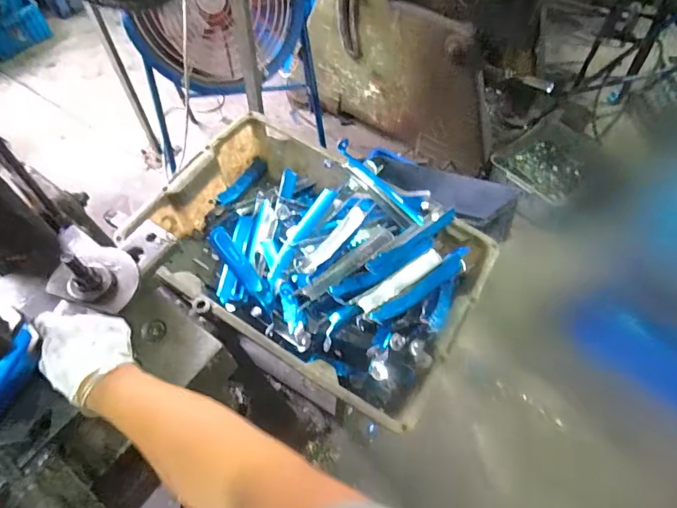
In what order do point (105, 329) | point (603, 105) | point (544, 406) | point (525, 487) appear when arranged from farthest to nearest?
point (603, 105) > point (544, 406) > point (525, 487) > point (105, 329)

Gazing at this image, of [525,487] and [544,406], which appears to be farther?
[544,406]

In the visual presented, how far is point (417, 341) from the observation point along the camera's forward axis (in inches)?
27.03

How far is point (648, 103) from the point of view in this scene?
188.4 cm

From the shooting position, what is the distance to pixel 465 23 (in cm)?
135.5

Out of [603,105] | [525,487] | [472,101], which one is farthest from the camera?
[603,105]

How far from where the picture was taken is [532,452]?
3.820 ft

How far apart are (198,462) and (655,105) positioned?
2286 millimetres

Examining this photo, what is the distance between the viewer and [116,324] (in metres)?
0.458

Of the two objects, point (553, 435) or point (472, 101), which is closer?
point (553, 435)

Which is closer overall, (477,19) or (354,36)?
(477,19)

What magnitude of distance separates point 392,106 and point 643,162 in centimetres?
100.3

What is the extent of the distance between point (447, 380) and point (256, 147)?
86.3 centimetres

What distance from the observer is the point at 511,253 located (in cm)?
170.2

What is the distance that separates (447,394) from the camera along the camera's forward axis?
126.4 centimetres

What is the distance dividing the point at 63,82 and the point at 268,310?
6.499ft

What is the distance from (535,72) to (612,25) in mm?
455

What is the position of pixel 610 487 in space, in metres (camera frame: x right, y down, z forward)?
(0.711, 0.609, 1.114)

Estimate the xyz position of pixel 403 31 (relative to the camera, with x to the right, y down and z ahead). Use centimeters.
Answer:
(21.8, -74.3, 142.8)

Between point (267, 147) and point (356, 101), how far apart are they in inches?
36.78

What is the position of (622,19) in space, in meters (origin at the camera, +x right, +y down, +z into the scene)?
(1.189, -0.982, 1.786)

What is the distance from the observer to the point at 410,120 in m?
1.673

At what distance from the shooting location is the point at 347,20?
1515 mm
